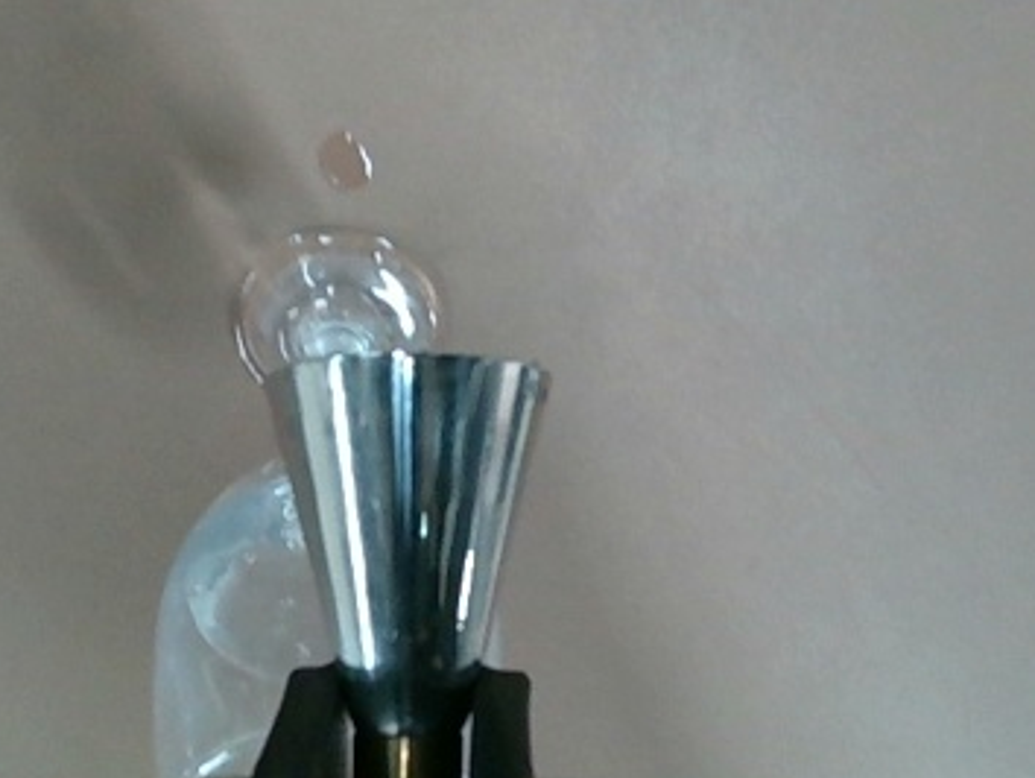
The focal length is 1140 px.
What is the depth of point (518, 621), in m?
0.46
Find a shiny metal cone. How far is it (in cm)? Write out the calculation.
Location: (404, 446)
Endpoints: (406, 355), (406, 732)
Size in the image = 732 - 355 = 377 px
Actual size ≈ 4.8 cm
Distance = focal length · actual size / size in the image = 1140 · 4.8 / 377 = 14.5 cm
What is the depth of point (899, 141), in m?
0.36
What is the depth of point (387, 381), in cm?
13.8
